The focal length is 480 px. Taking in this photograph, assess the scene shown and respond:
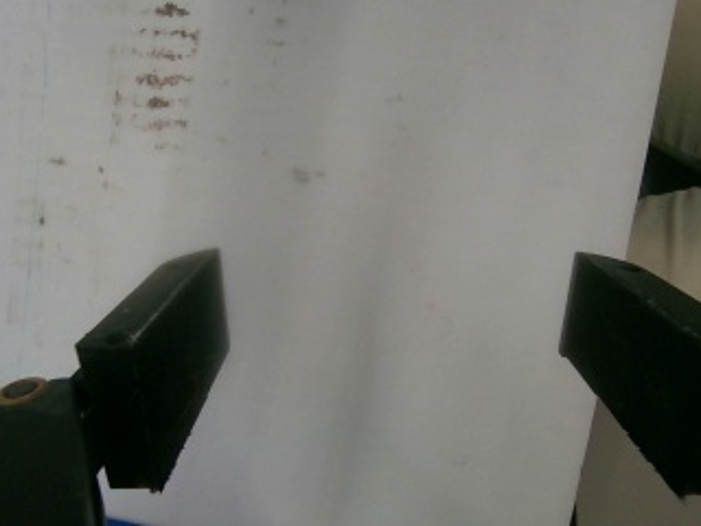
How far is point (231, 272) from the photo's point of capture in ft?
0.785

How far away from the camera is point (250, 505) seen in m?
0.246

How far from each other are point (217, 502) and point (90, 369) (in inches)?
8.41

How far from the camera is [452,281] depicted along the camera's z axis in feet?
0.767

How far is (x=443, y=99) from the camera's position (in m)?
0.229

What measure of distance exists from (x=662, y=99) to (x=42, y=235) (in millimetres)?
447

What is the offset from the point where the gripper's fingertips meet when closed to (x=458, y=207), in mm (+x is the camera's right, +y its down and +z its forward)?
(43, -35, 118)

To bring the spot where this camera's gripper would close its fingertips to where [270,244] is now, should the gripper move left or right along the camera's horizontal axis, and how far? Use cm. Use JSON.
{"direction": "left", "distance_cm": 4.9}

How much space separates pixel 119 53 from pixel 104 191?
0.069 meters

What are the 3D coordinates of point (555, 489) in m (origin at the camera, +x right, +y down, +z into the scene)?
(0.103, 0.114, 0.238)

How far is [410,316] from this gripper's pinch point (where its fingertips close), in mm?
126

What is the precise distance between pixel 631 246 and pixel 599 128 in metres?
0.170

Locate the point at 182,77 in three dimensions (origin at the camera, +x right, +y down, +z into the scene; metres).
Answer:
(-0.083, -0.092, 0.234)

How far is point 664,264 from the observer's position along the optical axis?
13.68 inches

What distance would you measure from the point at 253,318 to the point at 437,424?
0.107 m

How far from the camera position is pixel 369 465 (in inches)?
9.52

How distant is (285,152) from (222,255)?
0.198 feet

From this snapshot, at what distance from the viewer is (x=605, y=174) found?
0.227m

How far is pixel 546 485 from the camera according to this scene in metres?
0.238

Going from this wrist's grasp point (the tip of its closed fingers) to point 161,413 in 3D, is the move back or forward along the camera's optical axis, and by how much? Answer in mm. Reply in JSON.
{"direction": "back", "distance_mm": 39}

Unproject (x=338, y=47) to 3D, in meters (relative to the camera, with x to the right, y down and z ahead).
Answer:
(-0.006, -0.104, 0.229)

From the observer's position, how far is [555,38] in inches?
8.82
